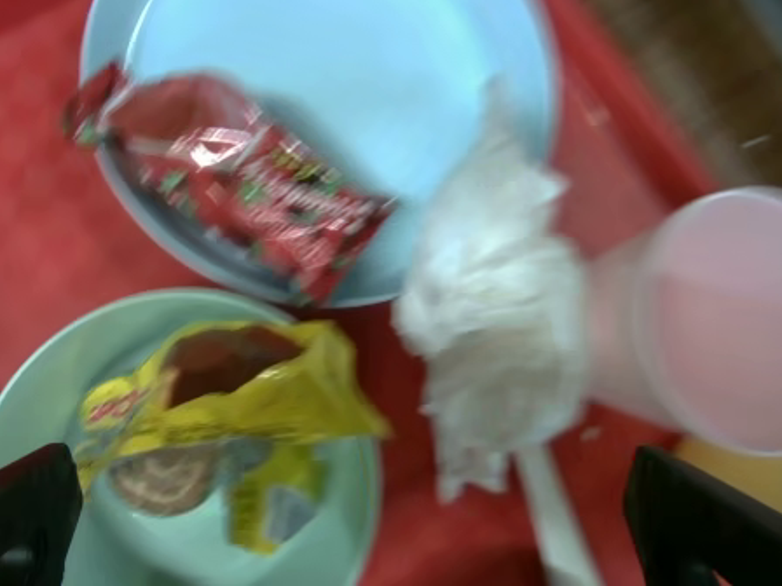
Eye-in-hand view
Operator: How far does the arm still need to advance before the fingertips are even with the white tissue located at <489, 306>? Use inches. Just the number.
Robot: 3
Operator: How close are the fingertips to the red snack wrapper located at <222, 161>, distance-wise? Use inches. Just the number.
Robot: 5
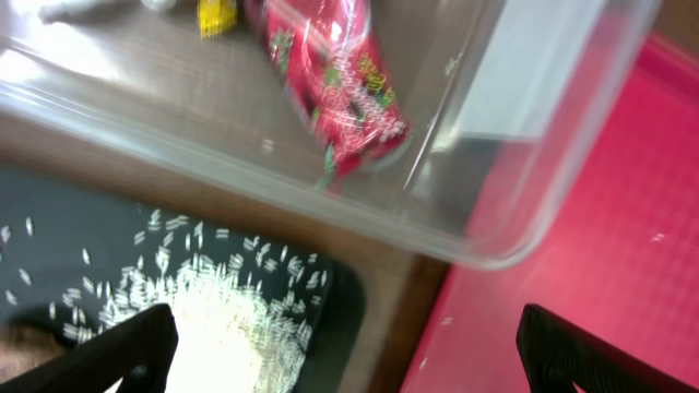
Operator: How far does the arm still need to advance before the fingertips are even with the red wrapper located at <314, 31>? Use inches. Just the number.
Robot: 4
